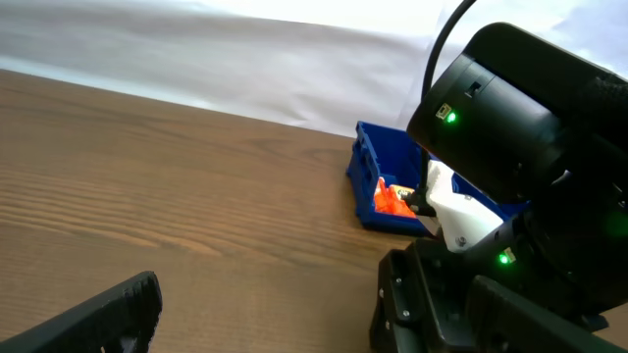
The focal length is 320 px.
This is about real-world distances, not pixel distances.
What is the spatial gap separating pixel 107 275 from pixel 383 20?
1.661ft

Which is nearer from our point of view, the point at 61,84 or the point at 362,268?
the point at 362,268

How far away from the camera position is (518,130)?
0.406 feet

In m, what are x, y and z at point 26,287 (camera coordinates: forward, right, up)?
(0.246, -0.219, -0.086)

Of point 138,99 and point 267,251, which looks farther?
point 138,99

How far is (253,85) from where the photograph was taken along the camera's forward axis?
0.569 metres

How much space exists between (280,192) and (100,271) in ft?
0.715

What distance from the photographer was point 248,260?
317 millimetres

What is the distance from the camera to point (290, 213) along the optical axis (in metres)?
0.394

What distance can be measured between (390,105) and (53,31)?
591 millimetres

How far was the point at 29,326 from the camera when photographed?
22.4 cm

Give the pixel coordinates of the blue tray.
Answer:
(378,161)

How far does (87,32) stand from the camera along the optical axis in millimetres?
530

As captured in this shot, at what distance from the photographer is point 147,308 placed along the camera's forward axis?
0.094 metres

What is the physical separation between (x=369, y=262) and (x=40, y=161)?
0.402 metres

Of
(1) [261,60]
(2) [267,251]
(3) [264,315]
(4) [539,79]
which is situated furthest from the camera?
(1) [261,60]

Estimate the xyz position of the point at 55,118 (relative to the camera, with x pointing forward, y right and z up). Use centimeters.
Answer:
(45.8, -36.6, 8.6)

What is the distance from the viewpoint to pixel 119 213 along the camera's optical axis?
33.2 centimetres
